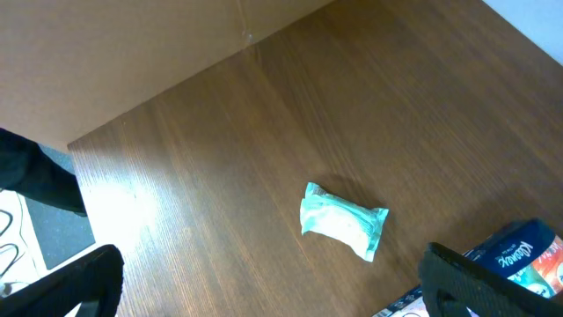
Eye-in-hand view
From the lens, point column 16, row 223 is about 134 centimetres away.
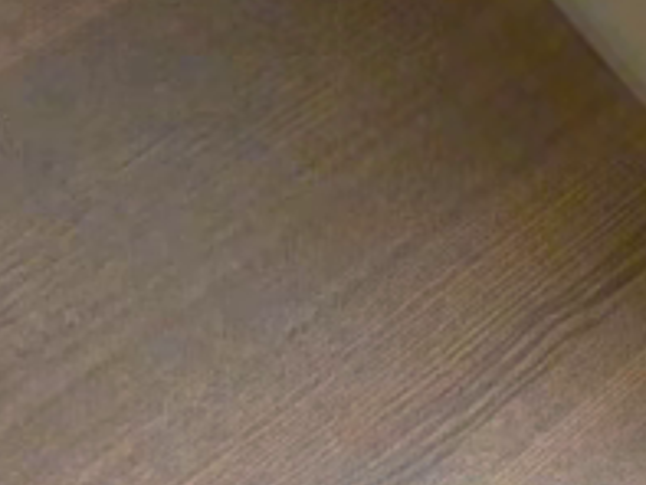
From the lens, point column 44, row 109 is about 53 centimetres away.
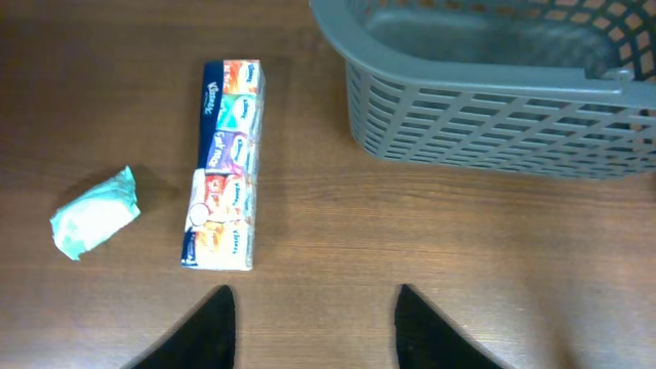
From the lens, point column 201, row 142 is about 41 centimetres away.
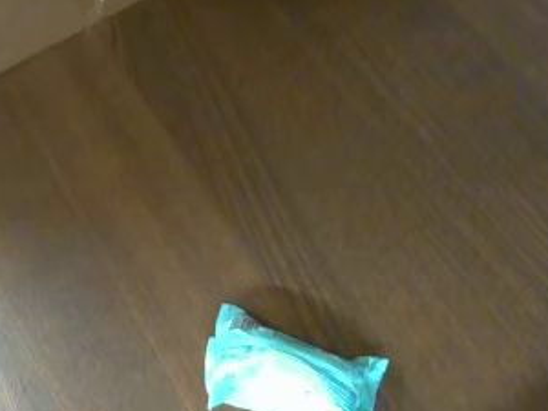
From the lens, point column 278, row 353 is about 39 centimetres away.
